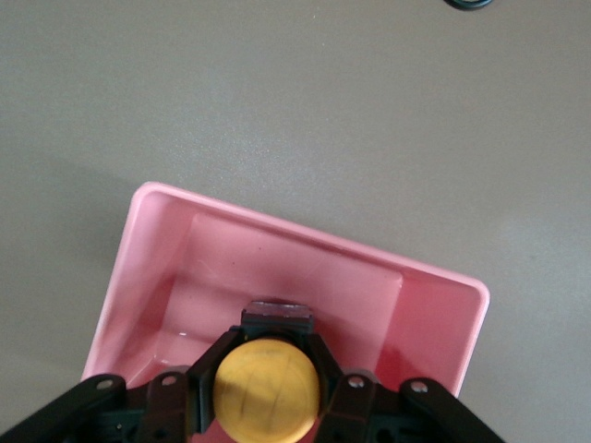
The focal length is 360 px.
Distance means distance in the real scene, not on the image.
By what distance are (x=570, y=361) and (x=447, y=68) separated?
0.196 meters

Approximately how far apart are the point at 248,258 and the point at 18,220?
0.421 ft

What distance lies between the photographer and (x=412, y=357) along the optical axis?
18.4 centimetres

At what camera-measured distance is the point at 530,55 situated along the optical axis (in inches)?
8.36

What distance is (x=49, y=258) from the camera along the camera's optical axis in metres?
0.197

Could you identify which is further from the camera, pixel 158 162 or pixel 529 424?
pixel 529 424

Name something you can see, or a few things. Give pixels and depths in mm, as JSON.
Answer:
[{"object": "pink bin", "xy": [433, 305], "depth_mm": 181}, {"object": "yellow button", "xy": [268, 392], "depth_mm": 122}]

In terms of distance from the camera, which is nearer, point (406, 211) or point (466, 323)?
point (466, 323)

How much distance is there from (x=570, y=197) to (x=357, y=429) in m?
0.210

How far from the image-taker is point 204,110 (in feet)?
0.656

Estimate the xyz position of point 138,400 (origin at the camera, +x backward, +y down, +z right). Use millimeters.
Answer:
(-106, 53, -48)

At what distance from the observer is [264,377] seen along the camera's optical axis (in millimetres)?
123

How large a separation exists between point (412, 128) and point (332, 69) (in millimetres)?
57

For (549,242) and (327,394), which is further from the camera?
(549,242)

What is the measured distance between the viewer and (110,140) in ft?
0.646

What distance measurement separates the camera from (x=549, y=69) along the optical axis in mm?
213

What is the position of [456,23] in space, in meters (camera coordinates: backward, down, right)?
(-0.208, -0.118, 0.094)

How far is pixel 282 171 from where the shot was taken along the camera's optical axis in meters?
0.204
